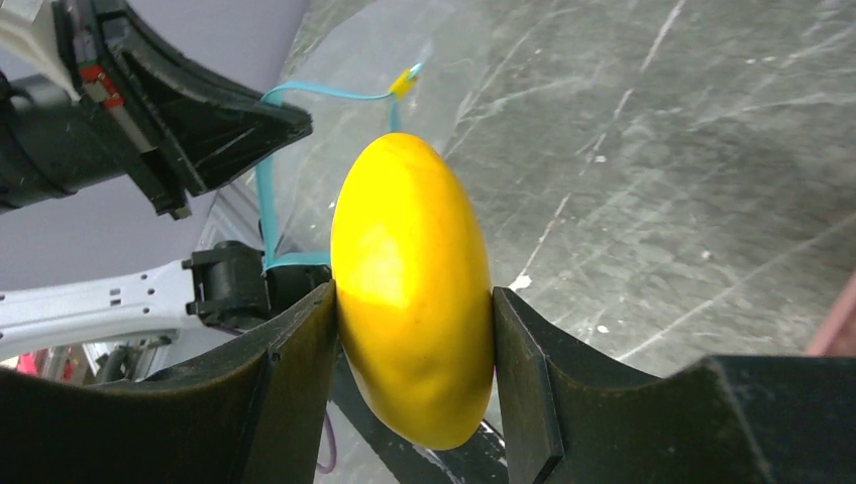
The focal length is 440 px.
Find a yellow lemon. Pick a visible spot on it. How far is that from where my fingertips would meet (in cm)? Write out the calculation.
Where the fingertips would meet: at (418, 295), depth ≈ 14.9 cm
Yellow lemon: at (404, 252), depth ≈ 12.6 cm
Forward = object depth - fingertip depth = 12.6 - 14.9 = -2.3 cm
Right of the fingertips ≈ -0.3 cm
Down from the fingertips ≈ -1.5 cm
Straight-line distance = √(forward² + right² + down²) = √((-2.3)² + (-0.3)² + (-1.5)²) = 2.8 cm
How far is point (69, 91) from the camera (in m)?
0.193
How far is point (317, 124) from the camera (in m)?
0.602
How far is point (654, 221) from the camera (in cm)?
34.2
